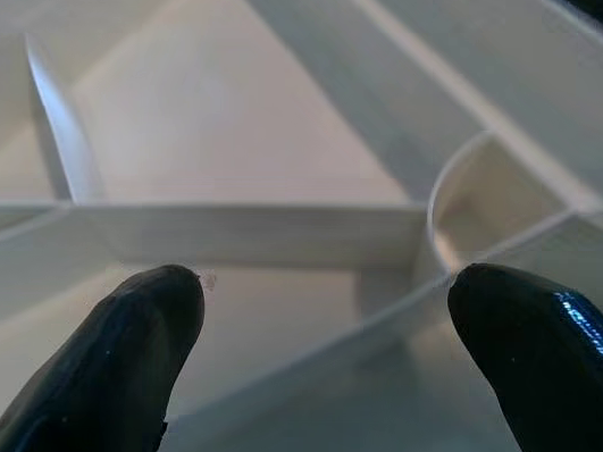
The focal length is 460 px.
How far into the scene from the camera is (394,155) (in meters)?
0.159

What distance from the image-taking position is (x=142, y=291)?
0.262 ft

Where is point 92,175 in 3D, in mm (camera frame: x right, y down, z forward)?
(-75, -18, 166)

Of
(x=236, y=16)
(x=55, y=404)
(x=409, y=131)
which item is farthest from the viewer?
(x=236, y=16)

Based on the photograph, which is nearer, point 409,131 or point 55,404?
point 55,404

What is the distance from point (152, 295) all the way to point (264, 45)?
14.9 cm

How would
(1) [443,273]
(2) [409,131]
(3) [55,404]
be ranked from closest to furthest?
(3) [55,404] → (1) [443,273] → (2) [409,131]

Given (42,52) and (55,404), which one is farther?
(42,52)

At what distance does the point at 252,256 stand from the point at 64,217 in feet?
0.183

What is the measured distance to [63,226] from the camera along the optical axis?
134mm

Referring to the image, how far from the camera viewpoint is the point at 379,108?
171mm

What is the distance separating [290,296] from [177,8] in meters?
0.161

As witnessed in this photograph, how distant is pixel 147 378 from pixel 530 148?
0.438 ft

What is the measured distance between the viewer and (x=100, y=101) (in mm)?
195

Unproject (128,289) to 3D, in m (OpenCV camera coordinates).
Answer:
(-0.030, 0.011, 0.080)

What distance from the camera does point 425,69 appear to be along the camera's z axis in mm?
162

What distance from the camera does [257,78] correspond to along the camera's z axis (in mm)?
191

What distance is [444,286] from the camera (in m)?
0.110

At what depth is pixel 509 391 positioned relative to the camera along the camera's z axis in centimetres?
8.1

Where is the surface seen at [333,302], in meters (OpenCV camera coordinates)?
(0.009, 0.022, 0.134)

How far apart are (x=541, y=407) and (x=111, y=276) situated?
119mm

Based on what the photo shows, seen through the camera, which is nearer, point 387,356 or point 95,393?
point 95,393
